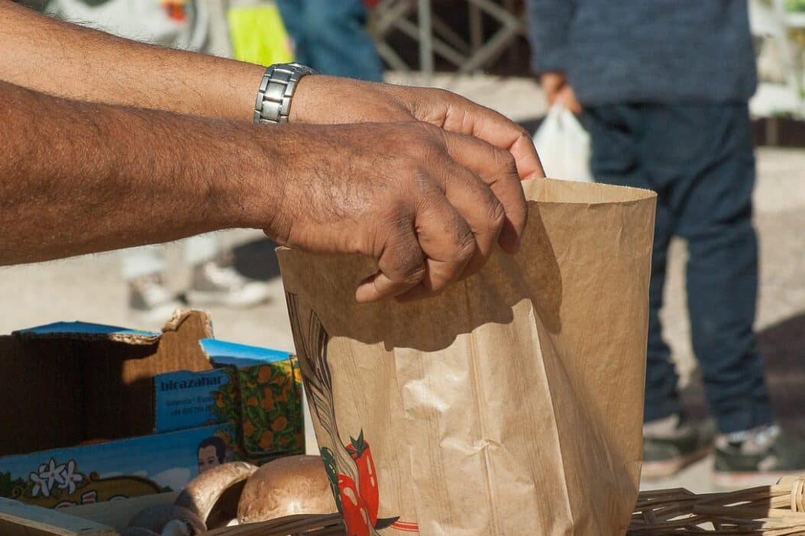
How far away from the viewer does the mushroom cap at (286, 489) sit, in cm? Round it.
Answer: 120 cm
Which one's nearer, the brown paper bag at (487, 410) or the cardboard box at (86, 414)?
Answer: The brown paper bag
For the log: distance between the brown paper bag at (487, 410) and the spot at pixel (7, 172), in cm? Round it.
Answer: 29 cm
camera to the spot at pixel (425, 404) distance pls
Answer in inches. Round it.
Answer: 39 in
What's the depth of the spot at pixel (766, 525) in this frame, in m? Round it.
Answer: 1.14 m
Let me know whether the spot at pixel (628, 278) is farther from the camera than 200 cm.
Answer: Nope
